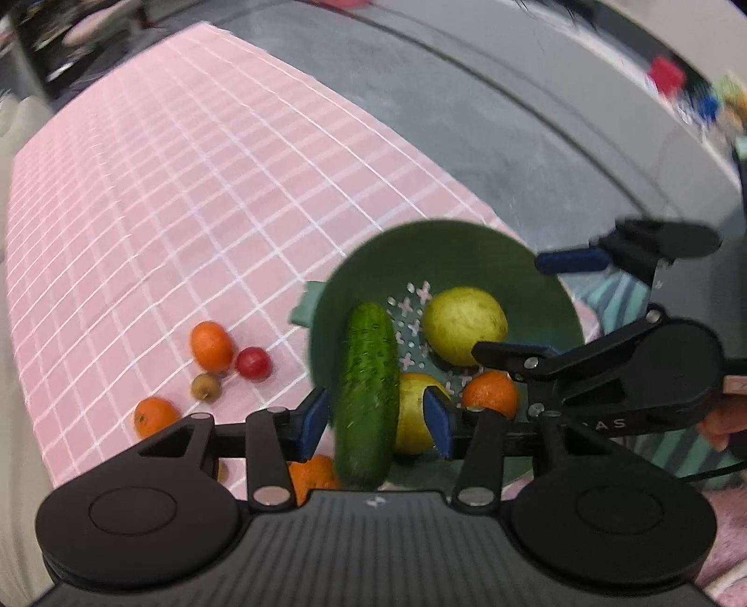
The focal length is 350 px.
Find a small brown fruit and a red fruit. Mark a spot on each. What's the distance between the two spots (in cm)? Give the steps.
Small brown fruit: at (206, 385), depth: about 26.7 cm
Red fruit: at (253, 363), depth: about 27.5 cm
Difference in the image plane: about 4.7 cm
Depth difference = 27.5 - 26.7 = 0.8 cm
Distance = sqrt(difference in the image plane^2 + depth difference^2) = sqrt(4.7^2 + 0.8^2) = 4.8 cm
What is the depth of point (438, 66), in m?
1.154
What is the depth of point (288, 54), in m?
1.177
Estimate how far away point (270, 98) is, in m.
0.433
